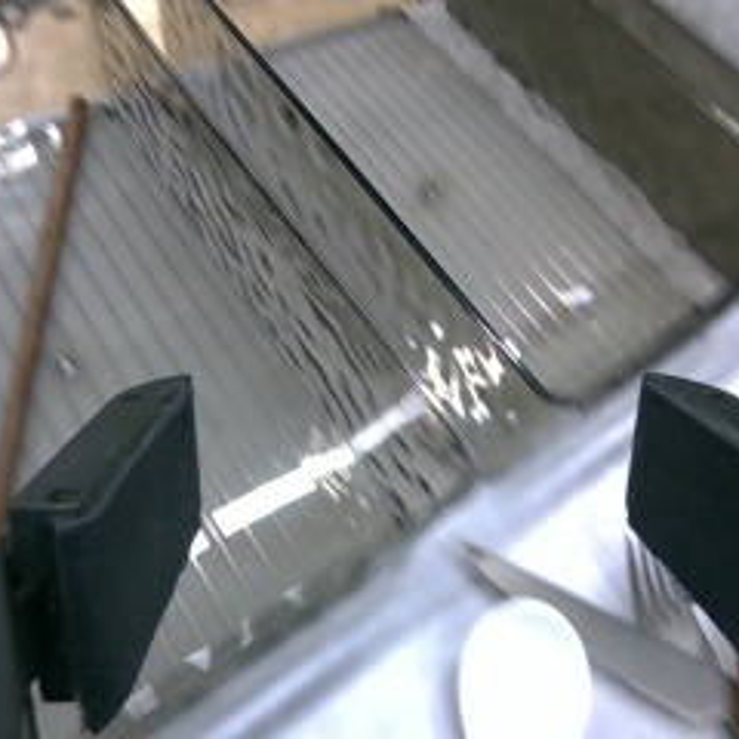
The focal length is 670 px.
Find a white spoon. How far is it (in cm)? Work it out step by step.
Pixel: (518, 666)
Edge pixels: (457, 668), (589, 668)
Size in the image = 589 − 457 = 132 px
Physical size ≈ 4.3 cm
Distance = focal length × physical size ÷ size in the image = 670 × 4.3 ÷ 132 = 21.8 cm
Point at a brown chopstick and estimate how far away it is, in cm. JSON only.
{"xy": [41, 318], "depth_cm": 26.0}
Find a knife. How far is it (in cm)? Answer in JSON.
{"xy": [617, 638], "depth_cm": 23.0}
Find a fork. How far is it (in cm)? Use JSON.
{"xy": [663, 601], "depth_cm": 24.3}
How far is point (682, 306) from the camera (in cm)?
31.4
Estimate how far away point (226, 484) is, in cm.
24.1
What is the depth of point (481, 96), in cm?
36.6
